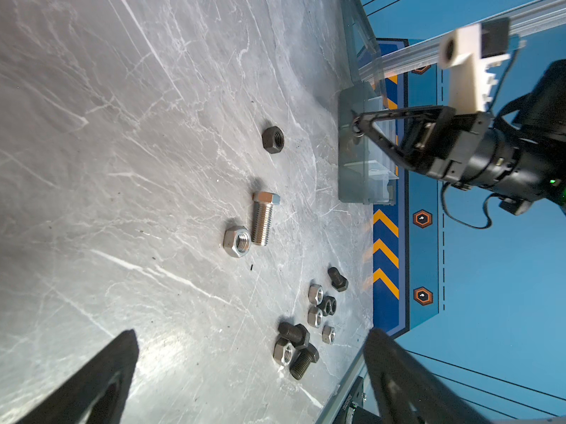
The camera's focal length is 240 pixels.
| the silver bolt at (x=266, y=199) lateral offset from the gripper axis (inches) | right: 0.7 |
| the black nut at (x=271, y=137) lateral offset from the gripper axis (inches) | right: 0.9 |
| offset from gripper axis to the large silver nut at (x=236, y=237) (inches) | left: 0.5 and down: 1.1 |
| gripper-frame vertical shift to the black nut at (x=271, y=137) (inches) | up: 1.5 |
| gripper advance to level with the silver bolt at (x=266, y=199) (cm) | 14.7 |
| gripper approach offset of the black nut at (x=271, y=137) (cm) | 19.0 |
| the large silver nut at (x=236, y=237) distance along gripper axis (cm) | 11.4 |
